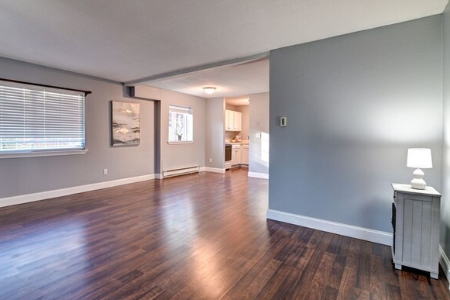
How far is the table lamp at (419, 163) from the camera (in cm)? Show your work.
Edges: (419, 147), (419, 189)
Physical span ~ 38.5 cm
Span in pixels = 189 - 147 = 42 px
Focal length ~ 230 px
Depth = focal length * physical span / span in pixels = 230 * 38.5 / 42 = 210.8 cm
